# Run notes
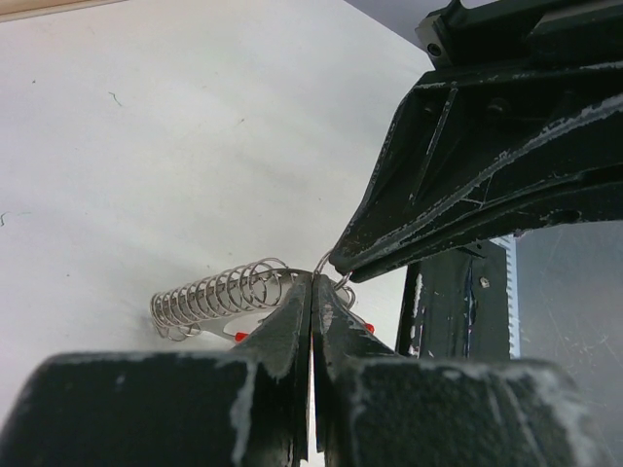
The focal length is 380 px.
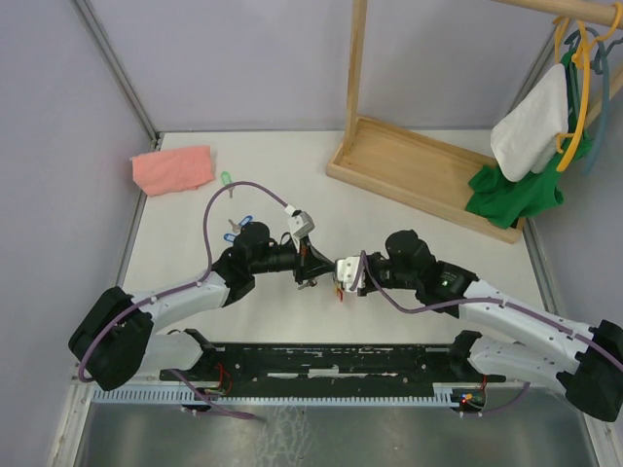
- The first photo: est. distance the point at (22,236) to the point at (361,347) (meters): 0.266
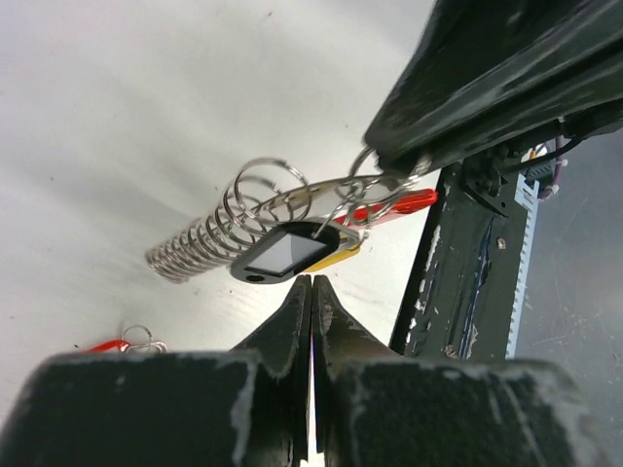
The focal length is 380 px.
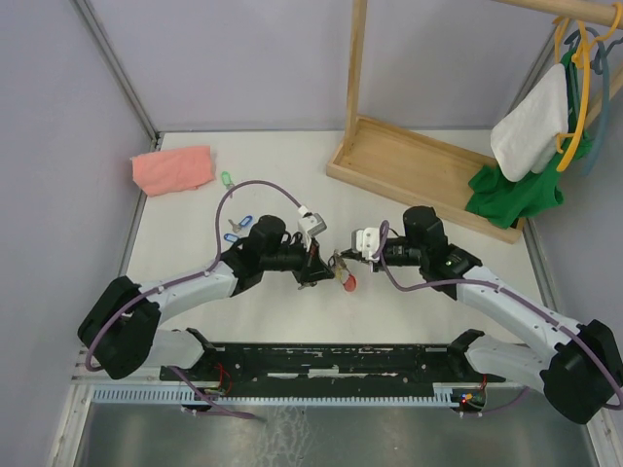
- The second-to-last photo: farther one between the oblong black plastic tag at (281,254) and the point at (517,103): oblong black plastic tag at (281,254)
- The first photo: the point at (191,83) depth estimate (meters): 0.367
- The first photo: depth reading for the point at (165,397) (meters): 0.031
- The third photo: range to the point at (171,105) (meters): 0.251
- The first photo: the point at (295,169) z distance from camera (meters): 0.371
